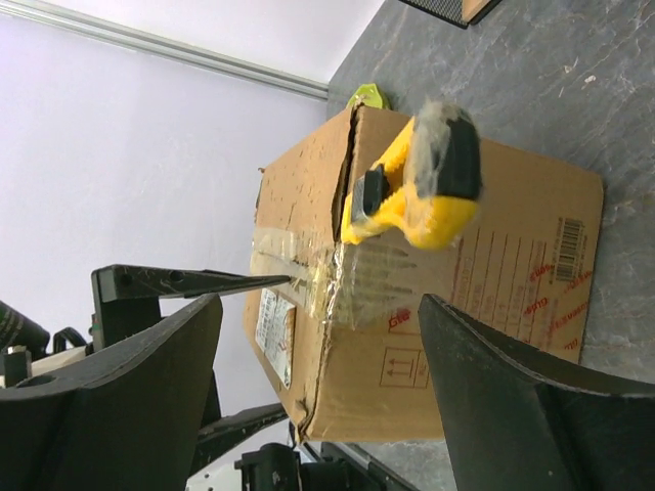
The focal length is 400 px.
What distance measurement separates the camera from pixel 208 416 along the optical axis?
283mm

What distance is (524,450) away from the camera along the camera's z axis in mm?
73

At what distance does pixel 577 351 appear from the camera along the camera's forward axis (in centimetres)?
26.1

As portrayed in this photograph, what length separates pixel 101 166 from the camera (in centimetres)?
78.9

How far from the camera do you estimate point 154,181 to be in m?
0.819

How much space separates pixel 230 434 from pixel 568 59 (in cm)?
37.0

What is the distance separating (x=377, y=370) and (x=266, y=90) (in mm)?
856

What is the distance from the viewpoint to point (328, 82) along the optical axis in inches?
37.45

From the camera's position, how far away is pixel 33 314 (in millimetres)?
716

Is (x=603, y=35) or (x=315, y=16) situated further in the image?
(x=315, y=16)

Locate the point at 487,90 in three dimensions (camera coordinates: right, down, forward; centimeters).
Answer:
(16.1, -15.5, 39.4)

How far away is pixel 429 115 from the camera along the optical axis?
81 millimetres

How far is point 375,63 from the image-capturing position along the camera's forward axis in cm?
67.6

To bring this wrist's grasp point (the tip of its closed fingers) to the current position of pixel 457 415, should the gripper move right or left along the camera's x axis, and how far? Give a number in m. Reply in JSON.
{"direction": "right", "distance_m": 0.038}

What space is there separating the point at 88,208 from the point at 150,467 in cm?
81.0

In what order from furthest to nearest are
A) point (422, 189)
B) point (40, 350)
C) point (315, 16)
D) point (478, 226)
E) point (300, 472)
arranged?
point (315, 16) → point (300, 472) → point (40, 350) → point (478, 226) → point (422, 189)

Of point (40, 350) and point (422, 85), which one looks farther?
point (422, 85)

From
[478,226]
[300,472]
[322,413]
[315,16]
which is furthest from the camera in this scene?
[315,16]

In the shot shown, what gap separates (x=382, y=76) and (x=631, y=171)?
46.1 centimetres

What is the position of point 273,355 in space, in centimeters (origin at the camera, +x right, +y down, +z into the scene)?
(-3.8, 8.1, 29.6)

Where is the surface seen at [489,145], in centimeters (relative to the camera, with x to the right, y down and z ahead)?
(9.6, -5.9, 23.3)

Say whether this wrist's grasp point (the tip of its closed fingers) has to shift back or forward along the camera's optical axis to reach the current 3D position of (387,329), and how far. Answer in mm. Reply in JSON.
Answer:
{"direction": "forward", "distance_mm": 63}

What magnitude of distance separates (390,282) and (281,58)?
81.2 centimetres

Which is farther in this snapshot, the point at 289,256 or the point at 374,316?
the point at 289,256

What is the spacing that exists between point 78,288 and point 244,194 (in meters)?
0.370

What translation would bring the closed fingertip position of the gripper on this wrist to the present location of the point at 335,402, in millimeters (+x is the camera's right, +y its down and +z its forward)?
(7, 60, 58)

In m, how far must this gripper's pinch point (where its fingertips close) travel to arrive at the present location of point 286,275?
0.141
